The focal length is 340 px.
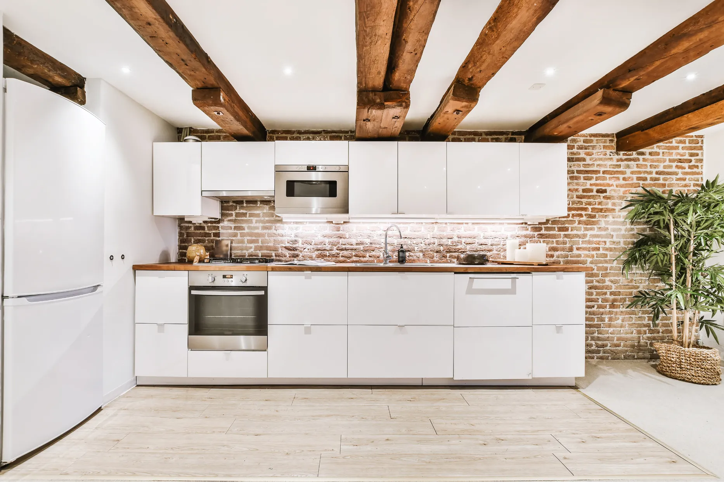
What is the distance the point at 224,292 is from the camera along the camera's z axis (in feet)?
9.11

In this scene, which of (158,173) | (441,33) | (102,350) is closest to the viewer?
(441,33)

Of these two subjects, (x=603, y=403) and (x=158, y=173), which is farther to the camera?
(x=158, y=173)

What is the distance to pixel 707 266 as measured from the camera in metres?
3.43

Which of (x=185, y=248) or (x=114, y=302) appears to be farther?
(x=185, y=248)

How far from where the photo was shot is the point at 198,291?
109 inches

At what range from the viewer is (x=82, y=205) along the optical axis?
2.12 m

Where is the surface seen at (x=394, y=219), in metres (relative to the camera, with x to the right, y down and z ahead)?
(0.33, -0.22, 3.45)

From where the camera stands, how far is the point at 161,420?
2252mm

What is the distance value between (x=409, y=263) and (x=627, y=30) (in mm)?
2205

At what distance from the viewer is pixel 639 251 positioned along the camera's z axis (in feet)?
10.5

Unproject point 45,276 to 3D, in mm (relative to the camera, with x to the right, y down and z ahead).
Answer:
(-1778, 199, 1896)

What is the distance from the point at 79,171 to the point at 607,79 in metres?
3.56

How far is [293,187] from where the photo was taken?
3.14 m

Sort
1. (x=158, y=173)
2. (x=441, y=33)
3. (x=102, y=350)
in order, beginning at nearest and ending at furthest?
(x=441, y=33), (x=102, y=350), (x=158, y=173)

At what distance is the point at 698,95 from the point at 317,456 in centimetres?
389

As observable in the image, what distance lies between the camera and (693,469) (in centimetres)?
178

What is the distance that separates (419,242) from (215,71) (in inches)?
90.7

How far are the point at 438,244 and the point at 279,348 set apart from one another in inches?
72.7

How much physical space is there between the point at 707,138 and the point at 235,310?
16.1 ft

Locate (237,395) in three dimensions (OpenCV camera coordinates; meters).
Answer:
(-0.98, 1.21, 2.64)

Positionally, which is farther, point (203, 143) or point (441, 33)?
point (203, 143)

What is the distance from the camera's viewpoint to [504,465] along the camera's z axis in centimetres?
181
